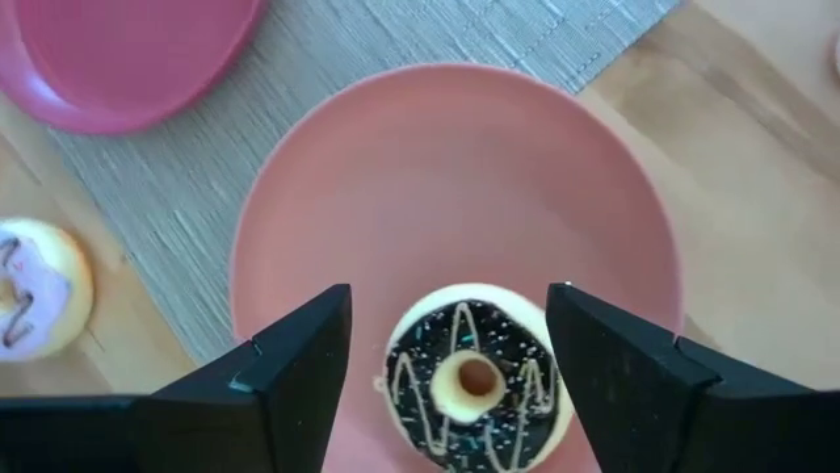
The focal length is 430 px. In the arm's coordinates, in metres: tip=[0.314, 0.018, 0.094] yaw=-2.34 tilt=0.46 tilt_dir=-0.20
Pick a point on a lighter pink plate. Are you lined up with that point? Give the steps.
Lighter pink plate: pixel (446, 171)
Spot straight below the gripper: (490, 284)
Error right in the picture: about -0.022 m
Error up in the picture: about 0.052 m
Picture right, in the arm's axes = (cos(yaw), sin(yaw)) = (cos(-2.34), sin(-2.34)) = (-0.696, -0.718)
Picture up, in the arm's axes = (-sin(yaw), cos(yaw)) = (0.718, -0.696)
Move = error right * picture right + error up * picture up = -0.022 * (-0.696, -0.718) + 0.052 * (0.718, -0.696) = (0.053, -0.020) m
Target = tip + move = (0.314, 0.018) + (0.053, -0.020) = (0.367, -0.002) m
Length of the move = sqrt(0.053^2 + (-0.020)^2) = 0.057 m
Lined up (within 0.02 m)? 0.057 >= 0.02, so no
